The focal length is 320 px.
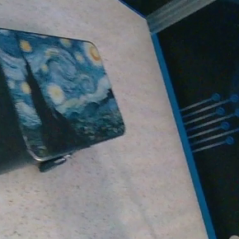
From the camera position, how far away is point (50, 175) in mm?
384

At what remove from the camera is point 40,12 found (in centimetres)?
48.4

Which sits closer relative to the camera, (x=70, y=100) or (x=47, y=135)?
(x=47, y=135)

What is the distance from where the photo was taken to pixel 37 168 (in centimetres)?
37.0

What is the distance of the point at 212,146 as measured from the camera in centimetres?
79.2

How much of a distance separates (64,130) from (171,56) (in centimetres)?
62.0

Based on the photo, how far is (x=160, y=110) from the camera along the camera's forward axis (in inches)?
28.63

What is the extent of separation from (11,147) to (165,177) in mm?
404

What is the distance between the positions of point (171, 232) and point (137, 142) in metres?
0.18

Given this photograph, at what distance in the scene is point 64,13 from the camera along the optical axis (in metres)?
0.54

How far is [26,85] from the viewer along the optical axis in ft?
0.97

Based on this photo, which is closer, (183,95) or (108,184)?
(108,184)

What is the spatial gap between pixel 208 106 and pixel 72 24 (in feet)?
1.37

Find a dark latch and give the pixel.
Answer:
[52,162]

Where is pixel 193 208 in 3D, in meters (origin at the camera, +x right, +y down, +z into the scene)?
(0.158, 0.191, 0.690)

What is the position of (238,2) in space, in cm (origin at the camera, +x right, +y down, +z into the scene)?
(28.3, -27.7, 79.7)

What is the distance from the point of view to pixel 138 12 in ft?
2.81

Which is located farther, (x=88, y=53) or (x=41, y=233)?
(x=88, y=53)
